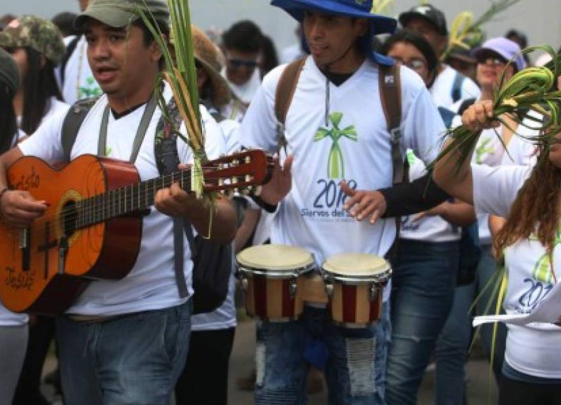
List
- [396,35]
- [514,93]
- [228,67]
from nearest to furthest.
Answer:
[514,93] → [396,35] → [228,67]

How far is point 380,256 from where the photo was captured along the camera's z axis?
5.41m

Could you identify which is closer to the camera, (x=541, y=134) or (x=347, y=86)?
(x=541, y=134)

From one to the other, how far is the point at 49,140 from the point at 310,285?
1159 millimetres

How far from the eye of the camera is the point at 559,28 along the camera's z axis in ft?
59.9

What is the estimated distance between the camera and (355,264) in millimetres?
5169

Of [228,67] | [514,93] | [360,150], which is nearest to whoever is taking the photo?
[514,93]

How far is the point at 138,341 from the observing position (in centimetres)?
472

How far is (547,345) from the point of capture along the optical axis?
4.58 meters

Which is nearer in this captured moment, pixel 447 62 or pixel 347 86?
pixel 347 86

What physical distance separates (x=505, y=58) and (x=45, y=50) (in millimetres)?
2950

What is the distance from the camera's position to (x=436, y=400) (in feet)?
23.4

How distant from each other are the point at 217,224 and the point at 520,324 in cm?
107

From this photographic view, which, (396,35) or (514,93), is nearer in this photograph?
(514,93)

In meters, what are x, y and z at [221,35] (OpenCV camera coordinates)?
(-0.50, -1.43, 11.42)

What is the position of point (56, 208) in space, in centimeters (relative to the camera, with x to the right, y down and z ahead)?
(-82, 2, 490)

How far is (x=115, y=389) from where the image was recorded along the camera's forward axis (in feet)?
15.4

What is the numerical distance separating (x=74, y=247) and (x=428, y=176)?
1373mm

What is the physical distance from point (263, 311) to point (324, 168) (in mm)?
639

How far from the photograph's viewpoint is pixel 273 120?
5.61 meters

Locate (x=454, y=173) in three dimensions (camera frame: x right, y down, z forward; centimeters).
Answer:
(62, -10, 483)

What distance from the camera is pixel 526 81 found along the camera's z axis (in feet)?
14.2

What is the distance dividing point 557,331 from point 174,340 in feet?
4.39
